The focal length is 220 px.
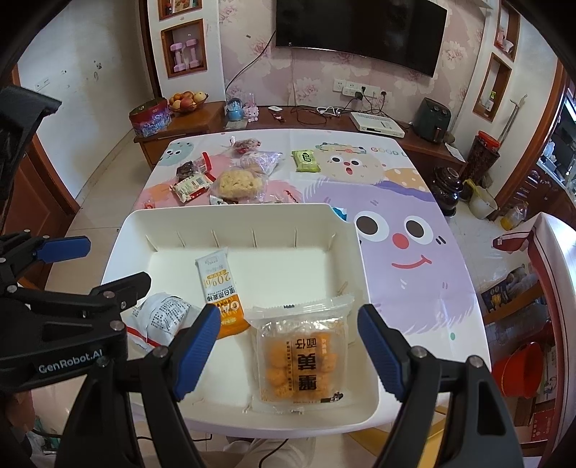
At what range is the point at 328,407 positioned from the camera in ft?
0.602

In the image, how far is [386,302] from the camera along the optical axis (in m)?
0.288

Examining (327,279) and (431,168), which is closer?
(327,279)

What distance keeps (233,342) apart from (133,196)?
1627mm

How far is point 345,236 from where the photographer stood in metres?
0.275

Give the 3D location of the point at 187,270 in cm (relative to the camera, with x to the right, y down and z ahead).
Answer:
(-15.2, 3.4, 30.5)

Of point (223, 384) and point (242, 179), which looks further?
point (242, 179)

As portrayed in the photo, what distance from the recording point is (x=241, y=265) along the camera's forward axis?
313 mm

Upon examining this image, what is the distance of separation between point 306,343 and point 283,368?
3.3cm

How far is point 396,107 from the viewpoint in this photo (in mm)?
1256

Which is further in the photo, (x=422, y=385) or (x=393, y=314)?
(x=393, y=314)

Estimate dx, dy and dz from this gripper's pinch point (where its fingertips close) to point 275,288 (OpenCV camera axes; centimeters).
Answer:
(-2.0, 1.9, 16.7)

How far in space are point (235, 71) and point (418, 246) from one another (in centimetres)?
150.5

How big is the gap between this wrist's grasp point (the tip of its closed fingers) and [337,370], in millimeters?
108

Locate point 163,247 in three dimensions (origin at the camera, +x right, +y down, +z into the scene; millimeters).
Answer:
(-205, -1, 318)

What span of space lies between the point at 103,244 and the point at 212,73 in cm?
133.1

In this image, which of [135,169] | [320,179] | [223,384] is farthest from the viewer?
[135,169]

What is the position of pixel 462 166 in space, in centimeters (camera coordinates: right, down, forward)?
(127.9, -60.2, 116.8)

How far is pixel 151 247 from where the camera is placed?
0.310m

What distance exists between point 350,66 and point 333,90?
226 mm

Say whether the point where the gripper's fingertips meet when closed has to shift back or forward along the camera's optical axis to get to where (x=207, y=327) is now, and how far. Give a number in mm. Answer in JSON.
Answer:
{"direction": "back", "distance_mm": 31}

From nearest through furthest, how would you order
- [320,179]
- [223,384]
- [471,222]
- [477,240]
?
1. [223,384]
2. [320,179]
3. [477,240]
4. [471,222]

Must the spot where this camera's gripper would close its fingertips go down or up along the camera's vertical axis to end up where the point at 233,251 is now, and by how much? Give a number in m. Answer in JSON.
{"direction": "up", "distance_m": 0.031}

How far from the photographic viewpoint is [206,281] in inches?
11.02

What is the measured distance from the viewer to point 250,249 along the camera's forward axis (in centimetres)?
32.7

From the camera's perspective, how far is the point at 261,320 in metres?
0.204

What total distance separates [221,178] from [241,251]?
0.154 m
